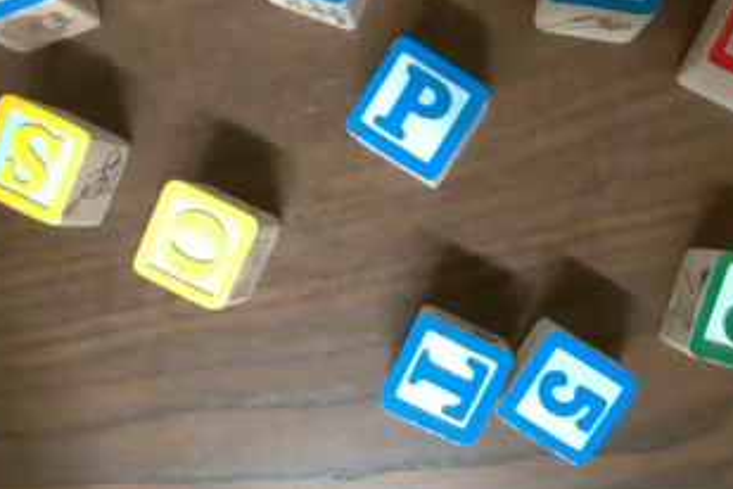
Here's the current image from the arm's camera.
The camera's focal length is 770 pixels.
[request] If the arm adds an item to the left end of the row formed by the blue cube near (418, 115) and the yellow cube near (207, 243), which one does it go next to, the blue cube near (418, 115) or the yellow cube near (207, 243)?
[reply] the yellow cube
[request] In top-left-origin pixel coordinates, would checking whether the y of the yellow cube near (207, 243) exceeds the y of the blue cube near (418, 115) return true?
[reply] yes
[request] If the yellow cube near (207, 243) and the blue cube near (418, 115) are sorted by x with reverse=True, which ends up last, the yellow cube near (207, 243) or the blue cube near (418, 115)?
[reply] the yellow cube
